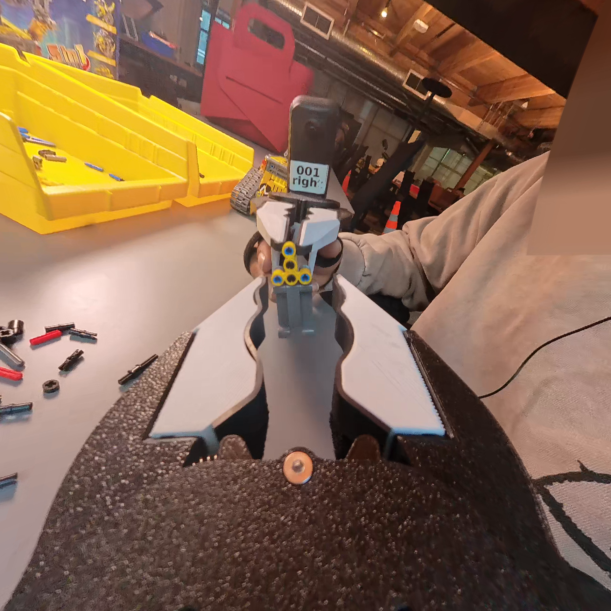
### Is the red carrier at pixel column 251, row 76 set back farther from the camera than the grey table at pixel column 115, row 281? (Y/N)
Y

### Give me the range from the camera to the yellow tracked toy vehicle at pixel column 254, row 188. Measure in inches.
19.8 in

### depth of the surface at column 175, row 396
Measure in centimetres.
7.1 cm

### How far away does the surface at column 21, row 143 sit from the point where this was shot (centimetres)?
19.9 cm

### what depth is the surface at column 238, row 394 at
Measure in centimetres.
7.1 cm

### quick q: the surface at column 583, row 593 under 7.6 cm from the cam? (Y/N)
N

